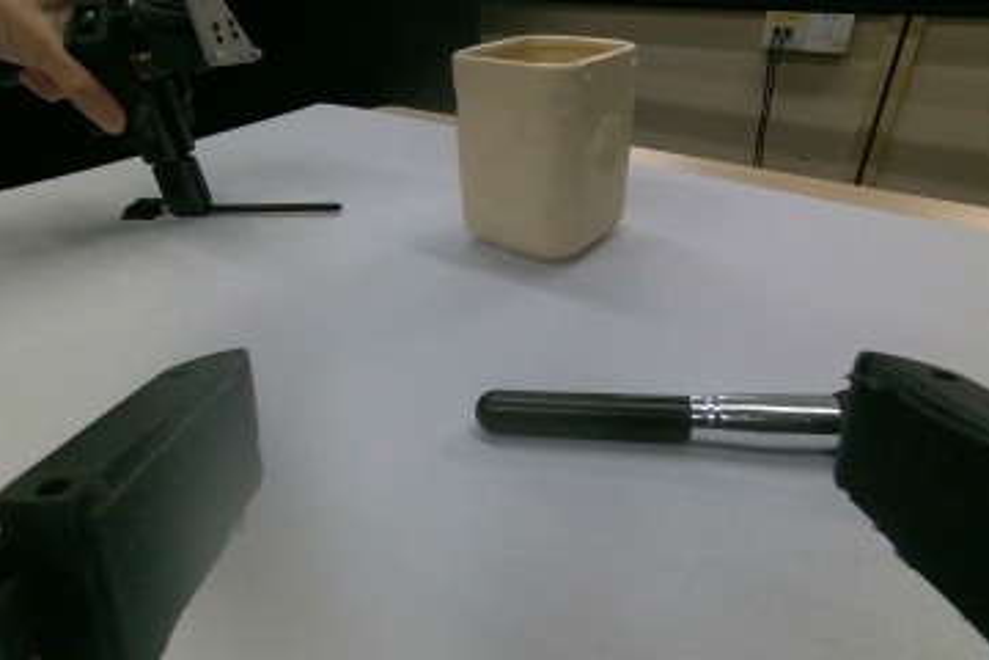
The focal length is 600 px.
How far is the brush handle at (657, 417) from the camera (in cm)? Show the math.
True size ≈ 1.7 cm
Edges: (657, 441), (658, 394)
Size in the image = √((658 - 657)² + (441 - 394)²) = 47 px
Distance from the camera = focal length × true size / size in the image = 600 × 1.7 / 47 = 21.7 cm
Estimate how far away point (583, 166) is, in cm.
31.4
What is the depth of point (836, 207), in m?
0.394
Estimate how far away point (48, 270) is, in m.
0.367
